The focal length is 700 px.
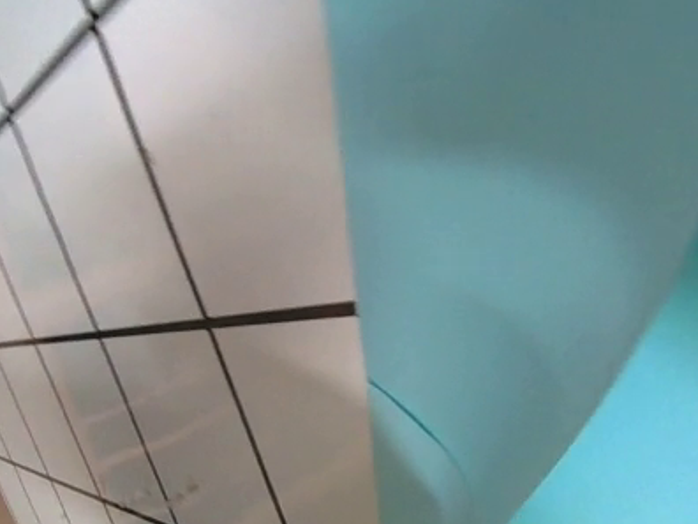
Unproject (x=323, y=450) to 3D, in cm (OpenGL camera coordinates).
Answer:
(-0.8, -5.6, -20.3)

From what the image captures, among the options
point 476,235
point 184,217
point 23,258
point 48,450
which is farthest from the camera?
point 48,450

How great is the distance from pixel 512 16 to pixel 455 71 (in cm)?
1.5

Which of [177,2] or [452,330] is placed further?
[177,2]

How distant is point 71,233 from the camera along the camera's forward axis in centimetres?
28.5

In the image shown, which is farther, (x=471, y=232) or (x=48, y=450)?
(x=48, y=450)

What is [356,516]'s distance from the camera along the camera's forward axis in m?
0.203

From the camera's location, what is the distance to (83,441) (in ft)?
1.236

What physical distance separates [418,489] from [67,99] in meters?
0.179

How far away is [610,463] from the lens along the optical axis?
13.3 centimetres

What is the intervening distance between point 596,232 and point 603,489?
5.2cm

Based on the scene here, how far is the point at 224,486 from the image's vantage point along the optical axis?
10.32 inches

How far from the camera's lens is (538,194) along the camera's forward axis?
12.7cm

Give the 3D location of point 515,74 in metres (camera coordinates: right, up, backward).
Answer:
(0.028, 0.032, -0.123)

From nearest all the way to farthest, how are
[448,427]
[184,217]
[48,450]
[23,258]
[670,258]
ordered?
[670,258]
[448,427]
[184,217]
[23,258]
[48,450]

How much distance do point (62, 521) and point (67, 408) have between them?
0.534 feet

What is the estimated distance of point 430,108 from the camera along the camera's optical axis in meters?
0.137

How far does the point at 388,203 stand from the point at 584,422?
0.060m

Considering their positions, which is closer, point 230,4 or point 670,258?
point 670,258

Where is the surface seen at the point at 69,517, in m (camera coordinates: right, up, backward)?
(-0.195, -0.178, -0.464)

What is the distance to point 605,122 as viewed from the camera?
0.375 feet

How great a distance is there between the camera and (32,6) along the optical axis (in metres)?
0.241

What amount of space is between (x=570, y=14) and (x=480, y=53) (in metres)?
0.018
